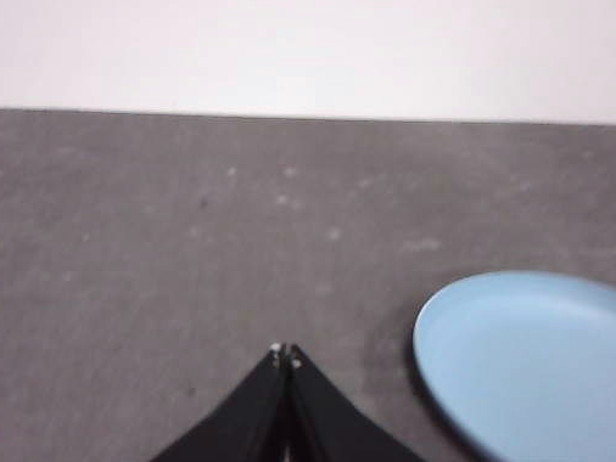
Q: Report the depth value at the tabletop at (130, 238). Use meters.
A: 0.455 meters.
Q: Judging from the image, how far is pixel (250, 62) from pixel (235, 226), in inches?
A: 12.9 inches.
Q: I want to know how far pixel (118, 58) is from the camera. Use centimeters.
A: 71.2 centimeters.
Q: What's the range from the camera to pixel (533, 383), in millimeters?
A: 337 millimeters.
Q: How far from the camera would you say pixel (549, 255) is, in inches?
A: 19.3 inches.
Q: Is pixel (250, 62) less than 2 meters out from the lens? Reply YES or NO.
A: YES.
